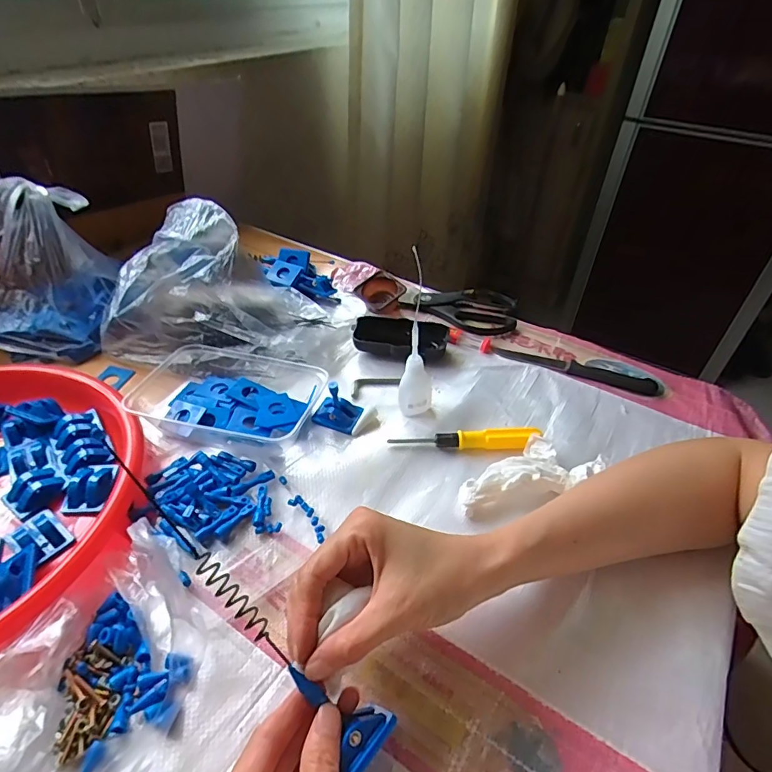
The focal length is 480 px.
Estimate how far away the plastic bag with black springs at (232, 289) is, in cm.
53.2
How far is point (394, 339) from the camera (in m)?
0.54
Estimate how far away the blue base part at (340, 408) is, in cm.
46.5
